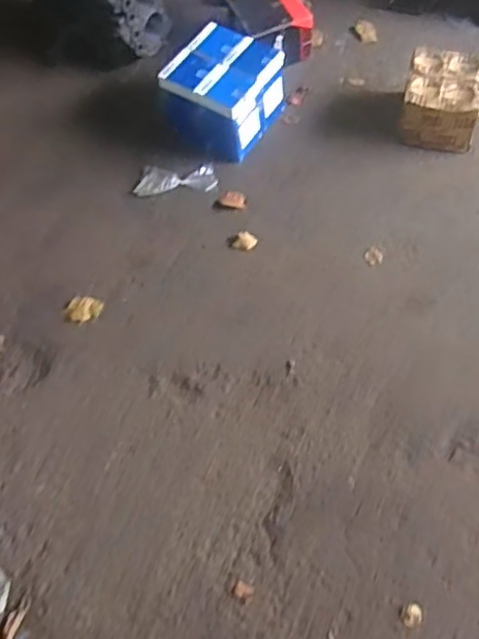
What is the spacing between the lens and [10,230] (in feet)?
5.745

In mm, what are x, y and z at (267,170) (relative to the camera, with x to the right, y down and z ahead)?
(80, -417, 1745)

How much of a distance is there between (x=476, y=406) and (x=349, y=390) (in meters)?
0.294

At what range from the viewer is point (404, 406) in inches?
57.86

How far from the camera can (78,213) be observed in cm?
177.1

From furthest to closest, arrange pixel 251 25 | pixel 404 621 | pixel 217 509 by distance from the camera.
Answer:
pixel 251 25 → pixel 217 509 → pixel 404 621

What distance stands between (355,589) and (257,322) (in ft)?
2.022

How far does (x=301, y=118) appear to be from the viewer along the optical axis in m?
1.805

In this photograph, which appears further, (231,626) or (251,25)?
(251,25)

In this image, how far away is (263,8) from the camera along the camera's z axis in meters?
1.785

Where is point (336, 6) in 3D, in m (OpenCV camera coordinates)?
(0.313, -1.024, 1.964)

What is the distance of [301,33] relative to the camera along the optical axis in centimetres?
180.0

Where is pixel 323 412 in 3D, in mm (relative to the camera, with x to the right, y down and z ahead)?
(196, 211, 1476)

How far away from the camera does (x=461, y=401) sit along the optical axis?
4.762ft

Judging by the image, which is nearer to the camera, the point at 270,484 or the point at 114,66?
the point at 270,484

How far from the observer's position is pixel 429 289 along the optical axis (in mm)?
1576

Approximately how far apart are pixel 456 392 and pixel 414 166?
2.168 feet

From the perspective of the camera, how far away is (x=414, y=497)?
1.381 metres

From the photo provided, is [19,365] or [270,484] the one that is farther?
[19,365]

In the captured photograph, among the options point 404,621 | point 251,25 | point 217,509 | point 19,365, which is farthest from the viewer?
point 251,25

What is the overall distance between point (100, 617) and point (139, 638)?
0.089 metres

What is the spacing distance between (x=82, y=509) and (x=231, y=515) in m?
0.320

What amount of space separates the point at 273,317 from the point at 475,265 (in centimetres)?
54.3
